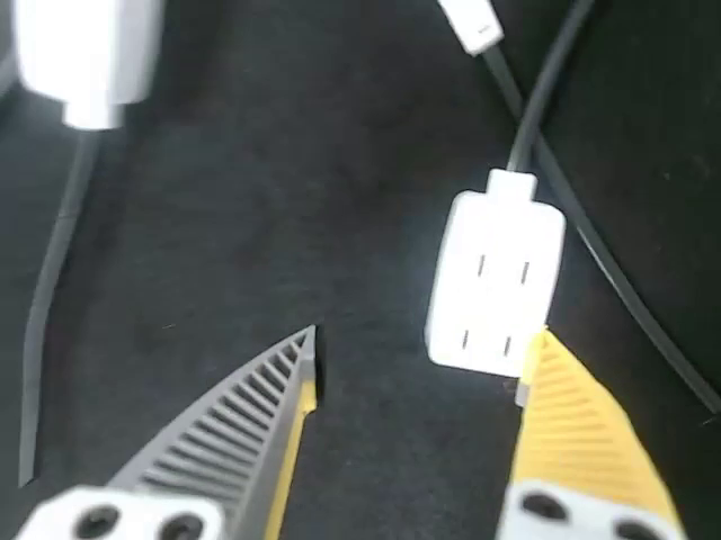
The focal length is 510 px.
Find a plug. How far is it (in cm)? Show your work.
Position in the image: (499, 259)
Edge pixels: (479, 370), (515, 172)
Apparent size = sqrt((515 - 479)**2 + (370 - 172)**2) = 201 px
Real size ~ 5.7 cm
Distance from the camera = focal length * real size / apparent size = 510 * 5.7 / 201 = 14.5 cm
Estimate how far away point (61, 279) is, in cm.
17.3
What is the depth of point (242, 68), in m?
0.15
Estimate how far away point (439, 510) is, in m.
0.18
